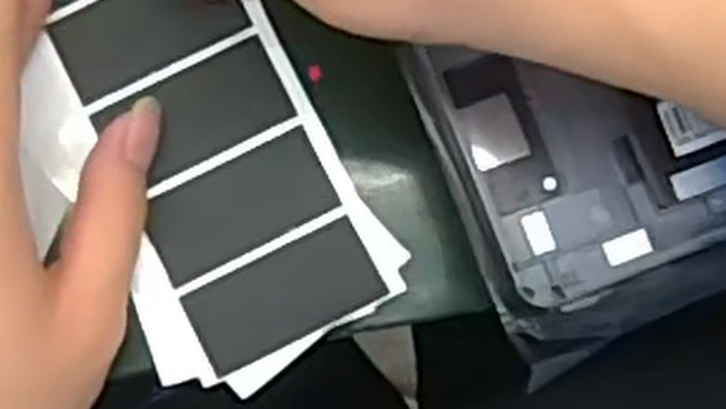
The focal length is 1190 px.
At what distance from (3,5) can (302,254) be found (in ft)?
0.32

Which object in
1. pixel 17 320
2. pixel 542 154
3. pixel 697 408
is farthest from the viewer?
pixel 697 408

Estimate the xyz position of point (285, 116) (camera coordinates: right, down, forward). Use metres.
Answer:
(-0.021, -0.024, 0.317)

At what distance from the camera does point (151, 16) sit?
1.033 ft

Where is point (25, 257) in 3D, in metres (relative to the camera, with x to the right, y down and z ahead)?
(-0.077, 0.012, 0.265)

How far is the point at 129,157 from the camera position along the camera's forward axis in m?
0.30

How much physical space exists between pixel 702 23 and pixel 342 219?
0.370 feet

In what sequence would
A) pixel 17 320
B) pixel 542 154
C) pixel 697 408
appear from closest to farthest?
pixel 17 320 → pixel 542 154 → pixel 697 408

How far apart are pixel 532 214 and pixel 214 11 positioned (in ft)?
0.33

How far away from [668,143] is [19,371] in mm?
168

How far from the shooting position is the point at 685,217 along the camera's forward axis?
303 mm

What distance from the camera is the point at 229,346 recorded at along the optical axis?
303mm

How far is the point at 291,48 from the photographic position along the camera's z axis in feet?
1.05

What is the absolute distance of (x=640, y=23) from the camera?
236 millimetres

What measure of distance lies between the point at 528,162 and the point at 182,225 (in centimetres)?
9.1

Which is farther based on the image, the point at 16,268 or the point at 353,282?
the point at 353,282

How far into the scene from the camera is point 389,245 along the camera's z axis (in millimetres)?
313

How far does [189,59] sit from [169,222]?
0.04 meters

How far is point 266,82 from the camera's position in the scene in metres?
0.32

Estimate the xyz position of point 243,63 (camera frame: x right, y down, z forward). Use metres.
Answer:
(-0.032, -0.038, 0.317)

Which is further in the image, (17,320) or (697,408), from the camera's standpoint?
(697,408)

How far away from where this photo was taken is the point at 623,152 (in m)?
0.30
